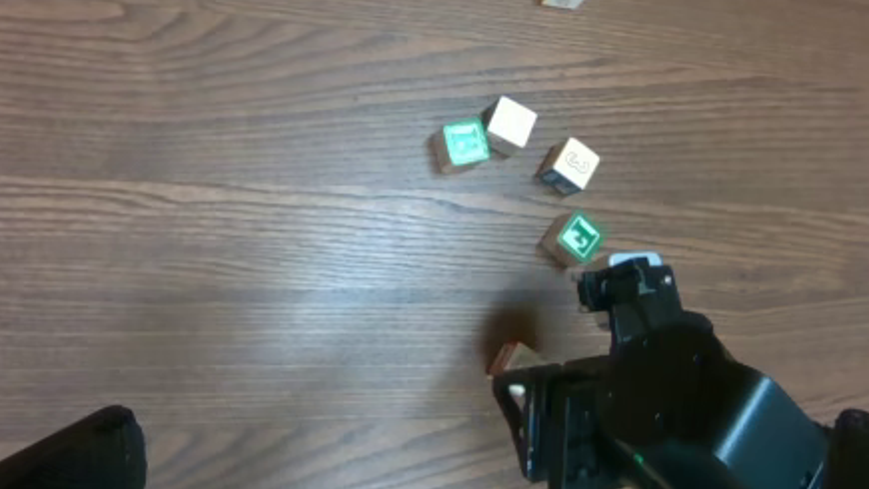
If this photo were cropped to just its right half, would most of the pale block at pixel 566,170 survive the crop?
Yes.
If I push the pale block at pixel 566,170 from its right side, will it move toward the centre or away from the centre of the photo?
Toward the centre.
